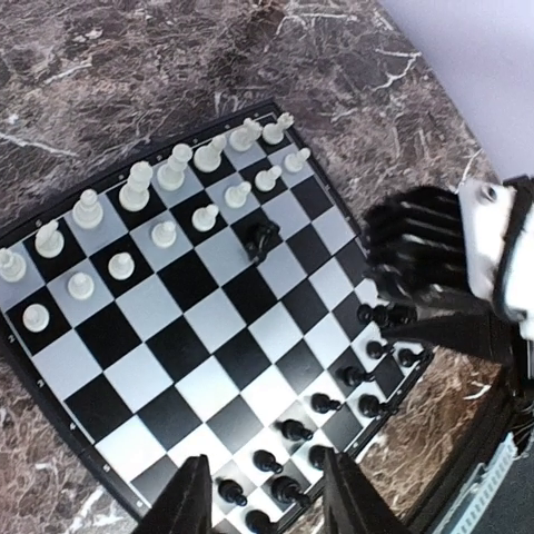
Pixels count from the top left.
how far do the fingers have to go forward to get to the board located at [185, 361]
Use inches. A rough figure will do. about 5 inches
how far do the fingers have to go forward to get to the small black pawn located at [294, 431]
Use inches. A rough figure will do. about 5 inches
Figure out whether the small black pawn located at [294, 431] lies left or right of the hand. right
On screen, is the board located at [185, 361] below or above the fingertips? above
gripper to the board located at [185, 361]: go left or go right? left
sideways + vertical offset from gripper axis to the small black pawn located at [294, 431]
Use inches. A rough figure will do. right by 1 inch, then down by 5 inches
